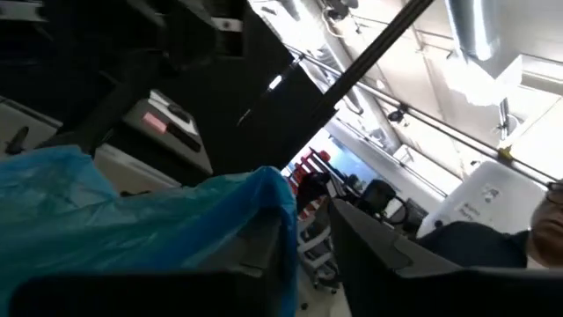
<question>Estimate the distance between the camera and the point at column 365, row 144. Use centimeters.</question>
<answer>The point at column 365, row 144 sits about 441 centimeters away.</answer>
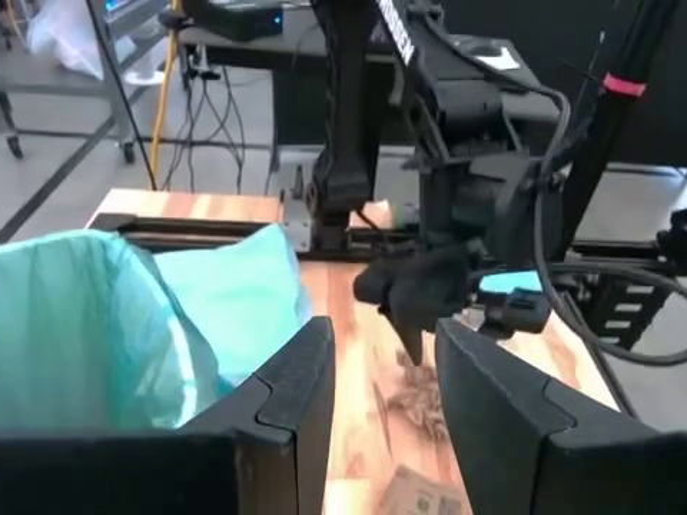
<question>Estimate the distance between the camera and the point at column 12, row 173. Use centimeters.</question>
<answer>The point at column 12, row 173 sits about 249 centimeters away.</answer>
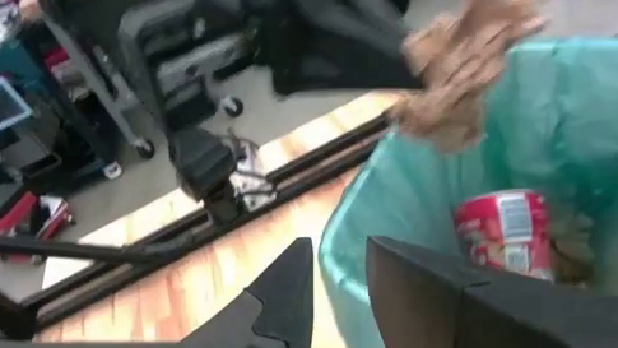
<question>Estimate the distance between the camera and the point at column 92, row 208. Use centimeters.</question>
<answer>The point at column 92, row 208 sits about 225 centimeters away.</answer>
